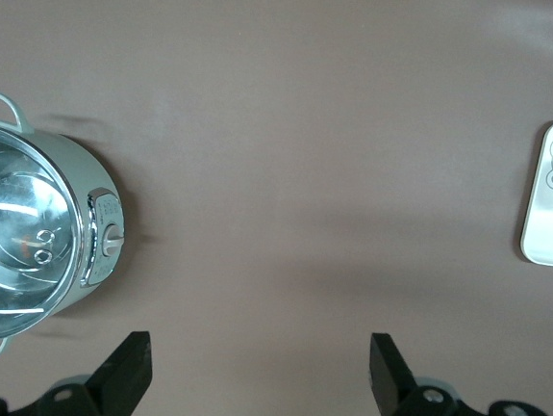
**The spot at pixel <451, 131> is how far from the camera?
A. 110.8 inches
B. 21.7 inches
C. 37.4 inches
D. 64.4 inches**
B

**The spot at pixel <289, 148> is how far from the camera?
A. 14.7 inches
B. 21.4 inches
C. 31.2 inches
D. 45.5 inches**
B

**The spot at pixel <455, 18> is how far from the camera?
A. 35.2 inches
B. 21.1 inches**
B

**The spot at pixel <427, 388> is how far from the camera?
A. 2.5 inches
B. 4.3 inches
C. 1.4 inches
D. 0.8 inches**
B

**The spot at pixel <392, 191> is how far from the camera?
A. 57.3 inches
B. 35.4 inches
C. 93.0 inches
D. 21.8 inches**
D

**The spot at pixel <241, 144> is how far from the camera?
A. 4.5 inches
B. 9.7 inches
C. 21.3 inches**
C

